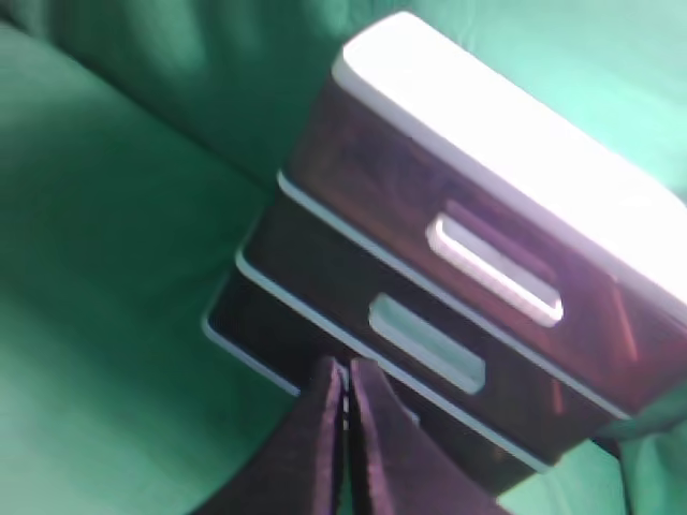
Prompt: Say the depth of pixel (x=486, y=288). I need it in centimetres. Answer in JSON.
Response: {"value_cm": 38}

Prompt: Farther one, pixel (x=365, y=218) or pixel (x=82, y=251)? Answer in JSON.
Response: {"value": "pixel (x=82, y=251)"}

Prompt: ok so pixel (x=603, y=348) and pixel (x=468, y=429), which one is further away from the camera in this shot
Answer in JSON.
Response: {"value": "pixel (x=468, y=429)"}

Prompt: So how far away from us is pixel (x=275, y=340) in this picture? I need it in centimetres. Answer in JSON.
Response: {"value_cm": 48}

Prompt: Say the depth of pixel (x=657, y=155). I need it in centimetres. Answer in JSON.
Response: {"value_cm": 51}

